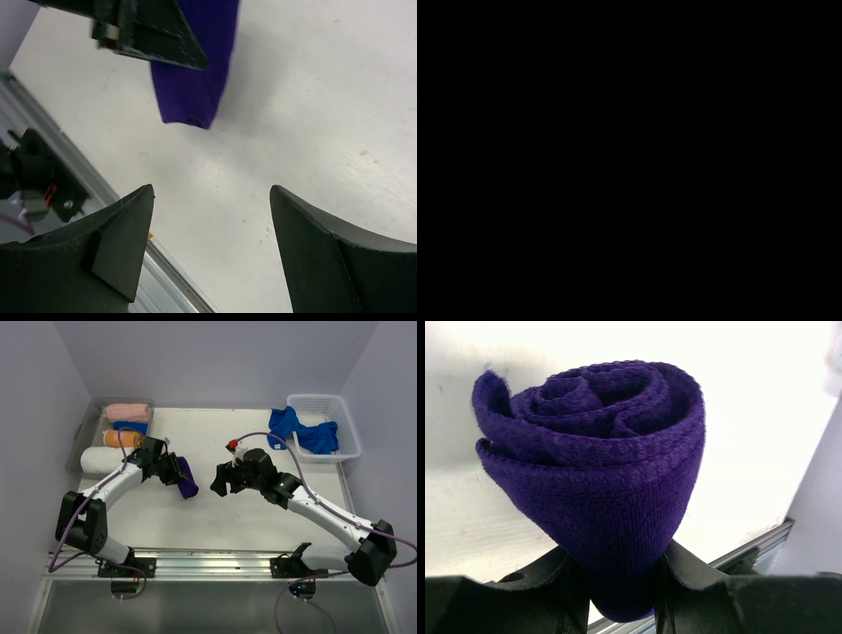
Where does the purple roll at column 196, row 72 sit, left or right, with respect to the gripper?
=> Left, that's it.
How far forward until the jaws are level with the purple roll at column 196, row 72, in m? Roughly is fine.
=> About 0.14 m.
